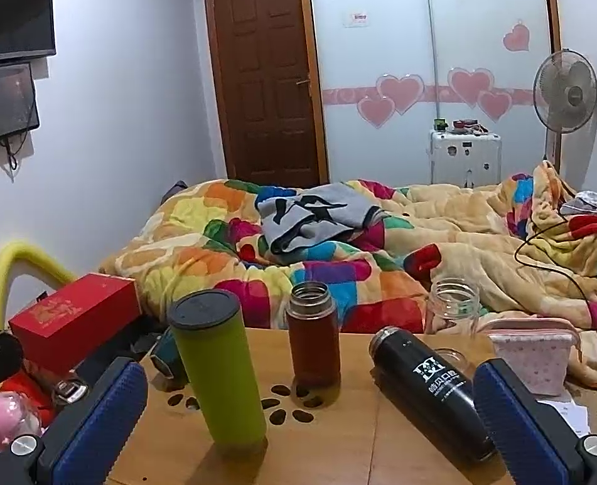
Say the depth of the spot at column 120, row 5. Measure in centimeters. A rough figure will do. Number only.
181
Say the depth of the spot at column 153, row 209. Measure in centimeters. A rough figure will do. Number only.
233
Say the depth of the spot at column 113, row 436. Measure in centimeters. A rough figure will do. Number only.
9
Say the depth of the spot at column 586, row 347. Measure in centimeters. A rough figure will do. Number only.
60
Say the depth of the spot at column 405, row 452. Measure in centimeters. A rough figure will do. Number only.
35
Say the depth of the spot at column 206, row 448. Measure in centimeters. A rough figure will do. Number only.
38
